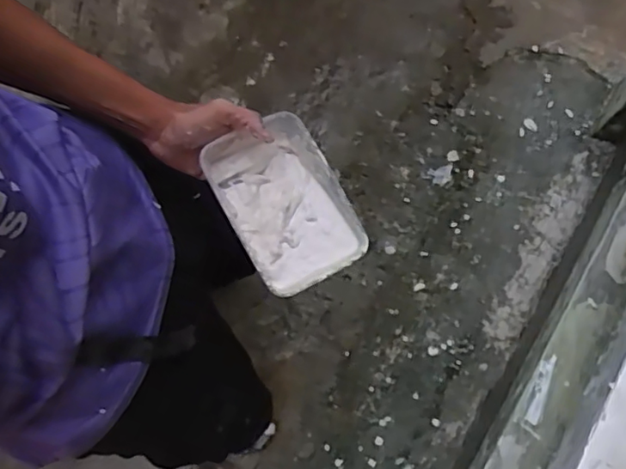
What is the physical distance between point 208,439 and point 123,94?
16.58 inches

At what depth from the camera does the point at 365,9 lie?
1702 millimetres

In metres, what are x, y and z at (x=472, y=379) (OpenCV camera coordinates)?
(0.378, 0.344, 1.383)

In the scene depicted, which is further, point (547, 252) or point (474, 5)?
point (474, 5)

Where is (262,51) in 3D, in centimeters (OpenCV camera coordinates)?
(-14.2, -51.9, 164.7)

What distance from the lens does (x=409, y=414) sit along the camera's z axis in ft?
4.519

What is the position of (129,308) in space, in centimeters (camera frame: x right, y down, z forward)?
(-17.0, 6.9, 53.9)

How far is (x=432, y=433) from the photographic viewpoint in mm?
1357

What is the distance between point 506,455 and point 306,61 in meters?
1.157

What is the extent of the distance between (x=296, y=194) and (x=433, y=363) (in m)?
0.921

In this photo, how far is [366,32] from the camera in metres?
1.657

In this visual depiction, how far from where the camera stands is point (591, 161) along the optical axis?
4.981ft

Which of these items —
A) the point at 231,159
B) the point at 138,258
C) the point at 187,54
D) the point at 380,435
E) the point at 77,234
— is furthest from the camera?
the point at 187,54

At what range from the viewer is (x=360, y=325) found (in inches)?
57.20

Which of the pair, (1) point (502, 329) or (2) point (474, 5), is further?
(2) point (474, 5)

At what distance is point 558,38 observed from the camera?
1670mm

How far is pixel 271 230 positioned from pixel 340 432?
3.000 feet

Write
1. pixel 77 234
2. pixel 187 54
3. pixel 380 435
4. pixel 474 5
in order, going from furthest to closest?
pixel 474 5
pixel 187 54
pixel 380 435
pixel 77 234

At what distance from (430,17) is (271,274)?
4.531 feet

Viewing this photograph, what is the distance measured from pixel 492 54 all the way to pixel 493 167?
0.371m

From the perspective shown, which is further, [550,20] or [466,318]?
[550,20]

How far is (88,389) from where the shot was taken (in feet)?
1.660

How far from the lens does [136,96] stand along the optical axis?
0.555 meters
